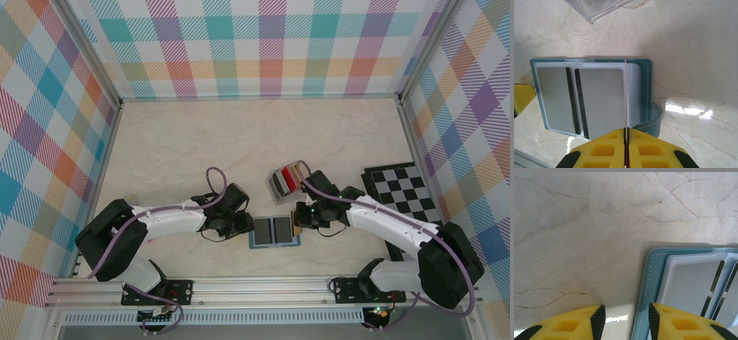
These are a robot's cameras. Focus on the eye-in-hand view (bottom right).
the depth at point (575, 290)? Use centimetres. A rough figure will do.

The camera is 8cm from point (575, 290).

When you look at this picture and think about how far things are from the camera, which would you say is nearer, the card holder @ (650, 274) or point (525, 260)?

Point (525, 260), it seems.

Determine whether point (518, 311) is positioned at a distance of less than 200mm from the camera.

yes

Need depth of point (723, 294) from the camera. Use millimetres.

136mm or so.

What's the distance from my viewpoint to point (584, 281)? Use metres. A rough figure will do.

Estimated at 0.08m.

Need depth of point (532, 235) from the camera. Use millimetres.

Roughly 60mm.

